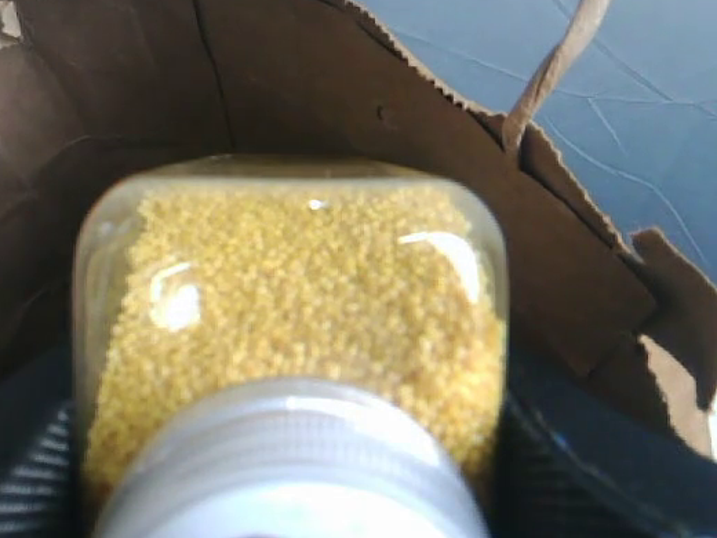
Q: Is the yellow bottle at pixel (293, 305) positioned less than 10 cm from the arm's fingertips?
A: yes
